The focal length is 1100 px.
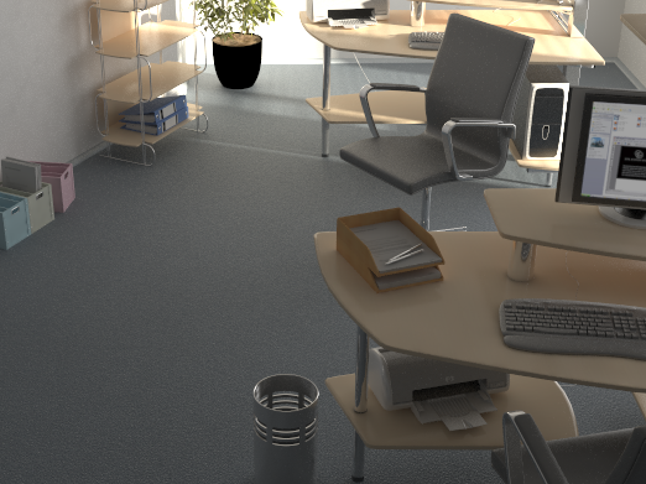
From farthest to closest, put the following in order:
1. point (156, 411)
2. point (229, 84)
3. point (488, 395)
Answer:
1. point (229, 84)
2. point (156, 411)
3. point (488, 395)

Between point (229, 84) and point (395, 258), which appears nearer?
point (395, 258)

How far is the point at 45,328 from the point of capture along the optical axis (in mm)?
4489

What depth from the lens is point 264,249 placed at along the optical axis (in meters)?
5.16

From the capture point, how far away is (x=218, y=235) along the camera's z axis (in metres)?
5.28

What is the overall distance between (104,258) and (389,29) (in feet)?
6.55

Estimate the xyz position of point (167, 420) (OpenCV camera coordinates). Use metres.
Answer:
(-0.56, 0.64, 3.96)

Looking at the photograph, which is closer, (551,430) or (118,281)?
(551,430)

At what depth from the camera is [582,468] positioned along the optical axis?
2913mm

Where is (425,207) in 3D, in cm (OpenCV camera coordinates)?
(46, -16, 498)

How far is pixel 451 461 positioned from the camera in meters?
3.79

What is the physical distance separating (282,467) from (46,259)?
2020 millimetres

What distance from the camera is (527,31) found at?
5842 mm

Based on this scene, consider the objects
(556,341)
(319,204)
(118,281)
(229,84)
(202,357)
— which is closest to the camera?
(556,341)

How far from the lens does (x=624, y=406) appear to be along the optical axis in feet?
13.5

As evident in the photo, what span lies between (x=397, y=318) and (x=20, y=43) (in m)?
3.05

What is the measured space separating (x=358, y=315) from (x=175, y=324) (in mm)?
1507

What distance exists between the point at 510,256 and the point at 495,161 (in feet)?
4.89

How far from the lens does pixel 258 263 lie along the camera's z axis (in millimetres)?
5037

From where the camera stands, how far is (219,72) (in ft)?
23.4

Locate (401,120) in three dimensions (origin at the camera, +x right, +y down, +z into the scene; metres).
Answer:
(0.42, -0.65, 5.91)

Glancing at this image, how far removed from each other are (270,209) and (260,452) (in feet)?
7.20

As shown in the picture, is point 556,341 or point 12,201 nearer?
point 556,341
